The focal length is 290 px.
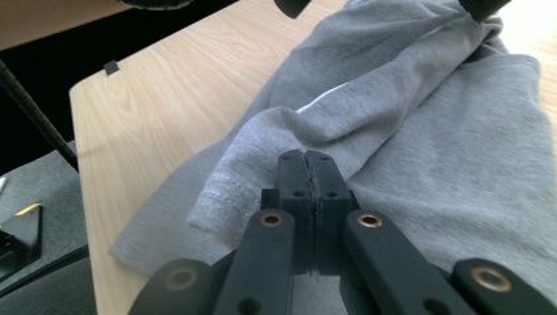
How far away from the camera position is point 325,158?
12.0cm

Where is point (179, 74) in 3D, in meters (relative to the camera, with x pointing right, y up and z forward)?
(-0.134, 0.115, 0.389)

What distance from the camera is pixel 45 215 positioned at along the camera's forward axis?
4.219 ft

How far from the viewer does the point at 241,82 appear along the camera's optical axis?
0.335 metres

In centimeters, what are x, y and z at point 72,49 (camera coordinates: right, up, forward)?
(-76.1, 40.6, 105.2)

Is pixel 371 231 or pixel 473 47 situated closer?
pixel 371 231

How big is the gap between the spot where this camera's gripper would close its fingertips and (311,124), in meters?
0.074

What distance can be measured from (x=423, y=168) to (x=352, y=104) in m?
0.065

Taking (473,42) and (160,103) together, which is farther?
(160,103)

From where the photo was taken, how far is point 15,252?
1161 mm

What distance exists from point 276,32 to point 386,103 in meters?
0.262

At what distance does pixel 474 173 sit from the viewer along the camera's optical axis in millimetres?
180

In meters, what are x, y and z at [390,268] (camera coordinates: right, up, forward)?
(0.022, -0.022, 0.055)

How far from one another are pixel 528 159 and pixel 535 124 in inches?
1.13

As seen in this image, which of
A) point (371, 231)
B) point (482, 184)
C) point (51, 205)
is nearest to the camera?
point (371, 231)

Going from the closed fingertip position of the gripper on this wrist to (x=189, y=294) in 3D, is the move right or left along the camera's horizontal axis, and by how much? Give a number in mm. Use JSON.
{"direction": "left", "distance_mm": 25}

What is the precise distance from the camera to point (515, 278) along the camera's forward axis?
0.054 m

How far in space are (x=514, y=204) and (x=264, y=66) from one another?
274 mm

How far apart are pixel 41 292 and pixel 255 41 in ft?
1.271

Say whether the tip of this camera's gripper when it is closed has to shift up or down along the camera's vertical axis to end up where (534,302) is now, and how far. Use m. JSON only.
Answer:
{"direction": "down", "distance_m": 0.017}

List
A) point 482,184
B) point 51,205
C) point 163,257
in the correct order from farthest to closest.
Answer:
1. point 51,205
2. point 163,257
3. point 482,184

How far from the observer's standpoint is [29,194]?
1416 mm

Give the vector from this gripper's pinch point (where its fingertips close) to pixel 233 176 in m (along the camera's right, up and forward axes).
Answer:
(-0.030, -0.001, 0.025)

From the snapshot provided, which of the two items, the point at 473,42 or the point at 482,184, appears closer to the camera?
the point at 482,184

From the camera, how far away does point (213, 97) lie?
0.329 metres

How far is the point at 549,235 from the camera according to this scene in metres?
0.149

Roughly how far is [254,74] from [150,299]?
31.4 centimetres
